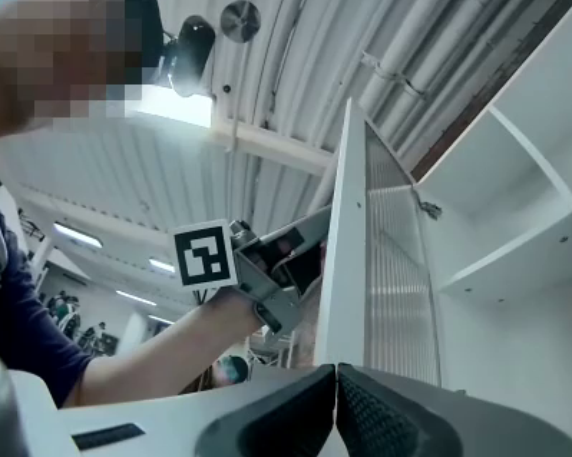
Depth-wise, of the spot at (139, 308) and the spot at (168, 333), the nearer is the spot at (168, 333).
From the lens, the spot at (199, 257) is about 20.4 cm away.
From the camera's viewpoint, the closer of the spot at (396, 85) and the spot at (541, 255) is the spot at (541, 255).
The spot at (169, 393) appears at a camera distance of 19.9 cm.
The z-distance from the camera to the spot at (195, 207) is 244.2 cm.
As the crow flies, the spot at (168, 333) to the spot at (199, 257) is 10.1 cm.
